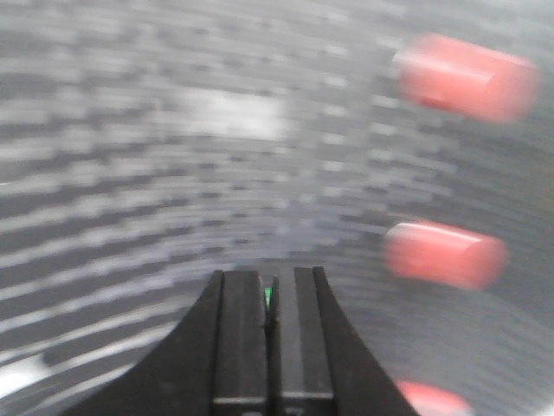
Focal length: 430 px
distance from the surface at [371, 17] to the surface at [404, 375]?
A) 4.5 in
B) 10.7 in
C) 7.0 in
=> B) 10.7 in
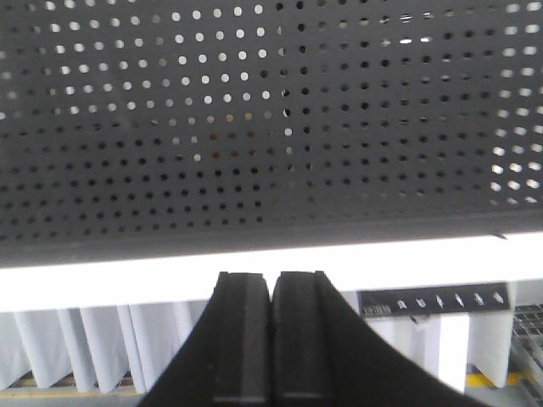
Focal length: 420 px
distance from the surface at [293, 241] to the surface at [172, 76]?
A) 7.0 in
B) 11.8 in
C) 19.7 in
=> A) 7.0 in
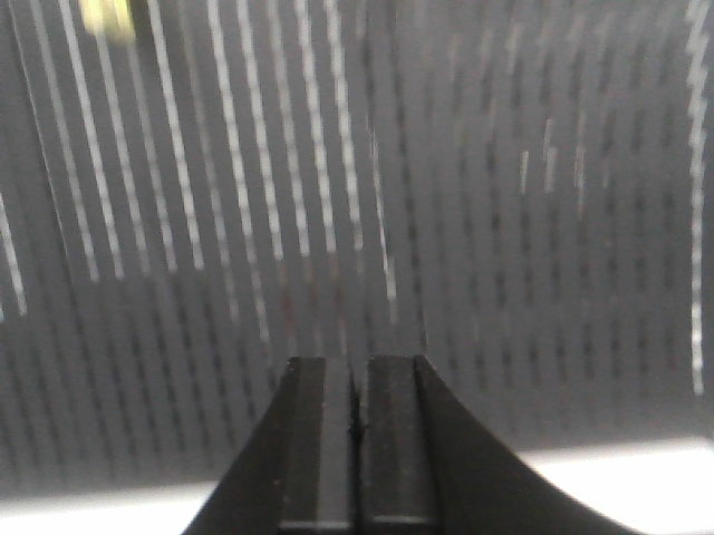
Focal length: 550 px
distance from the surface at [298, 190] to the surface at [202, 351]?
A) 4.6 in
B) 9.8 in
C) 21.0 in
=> A) 4.6 in
